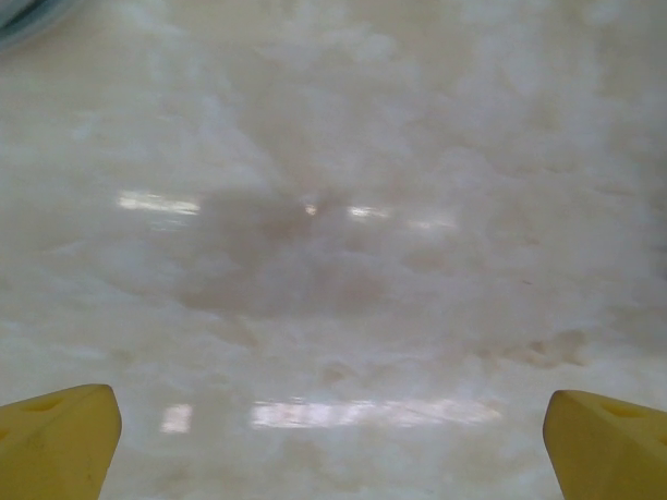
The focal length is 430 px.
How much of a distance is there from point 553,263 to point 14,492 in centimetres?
27.5

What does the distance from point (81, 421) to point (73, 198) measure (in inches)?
6.80

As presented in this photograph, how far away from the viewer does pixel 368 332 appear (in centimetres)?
25.7

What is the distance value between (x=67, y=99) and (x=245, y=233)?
11.0 cm

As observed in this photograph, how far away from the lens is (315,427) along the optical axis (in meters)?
0.264

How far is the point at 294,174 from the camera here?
0.763 feet

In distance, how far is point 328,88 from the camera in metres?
0.226

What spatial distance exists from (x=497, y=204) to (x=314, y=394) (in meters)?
0.158

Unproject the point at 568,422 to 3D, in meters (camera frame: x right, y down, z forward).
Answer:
(0.048, 0.035, 0.087)

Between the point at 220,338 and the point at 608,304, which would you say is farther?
the point at 608,304

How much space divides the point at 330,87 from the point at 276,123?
0.113 ft

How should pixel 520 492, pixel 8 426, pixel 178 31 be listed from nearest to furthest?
pixel 8 426, pixel 178 31, pixel 520 492

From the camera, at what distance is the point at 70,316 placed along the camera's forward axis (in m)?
0.229

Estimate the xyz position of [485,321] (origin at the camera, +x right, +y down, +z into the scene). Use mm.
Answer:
(94, 45, 267)

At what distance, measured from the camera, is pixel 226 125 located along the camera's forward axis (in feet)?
0.730

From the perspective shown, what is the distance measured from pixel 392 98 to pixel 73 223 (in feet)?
0.596

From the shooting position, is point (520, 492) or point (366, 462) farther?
point (520, 492)

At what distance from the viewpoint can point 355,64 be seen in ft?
0.741

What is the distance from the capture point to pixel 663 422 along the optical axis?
2.96 inches

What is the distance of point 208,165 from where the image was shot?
225 mm

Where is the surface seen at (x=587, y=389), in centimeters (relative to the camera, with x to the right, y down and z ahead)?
(17.1, 9.4, 28.7)

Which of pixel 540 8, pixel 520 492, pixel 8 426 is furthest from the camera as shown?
pixel 520 492

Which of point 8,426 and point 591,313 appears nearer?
point 8,426
